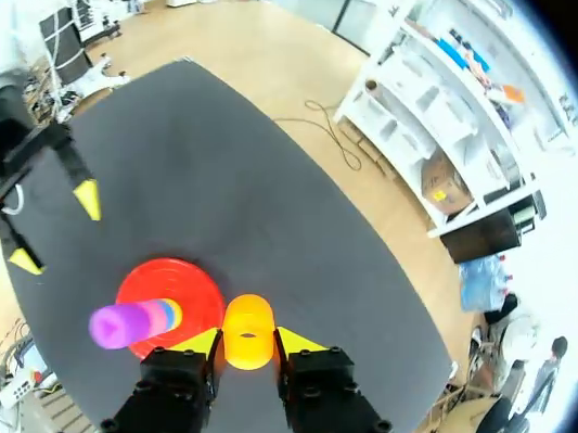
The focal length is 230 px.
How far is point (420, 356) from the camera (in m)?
0.368
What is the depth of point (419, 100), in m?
0.801
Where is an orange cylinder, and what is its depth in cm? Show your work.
Pixel: (249, 320)
Edge pixels: (222, 332), (273, 332)
Size in pixels = 273 − 222 = 51 px
True size ≈ 2.6 cm
Depth = focal length × true size / size in pixels = 230 × 2.6 / 51 = 11.7 cm
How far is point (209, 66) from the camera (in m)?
1.335
